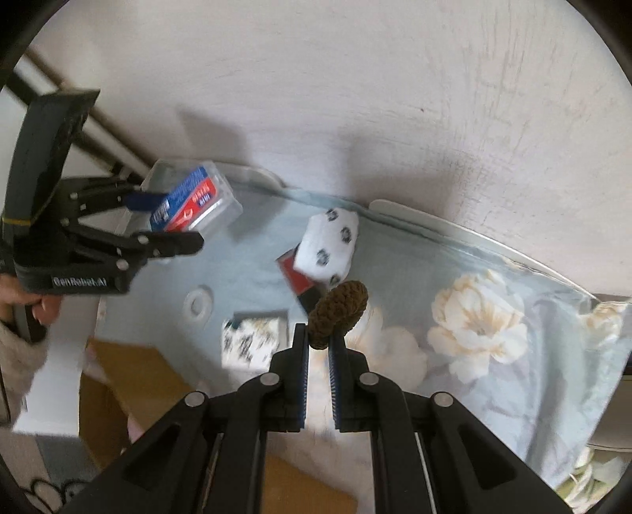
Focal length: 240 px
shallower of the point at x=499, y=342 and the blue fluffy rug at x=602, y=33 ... not in the image
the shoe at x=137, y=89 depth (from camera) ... not in this picture
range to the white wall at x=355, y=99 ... 4.3in
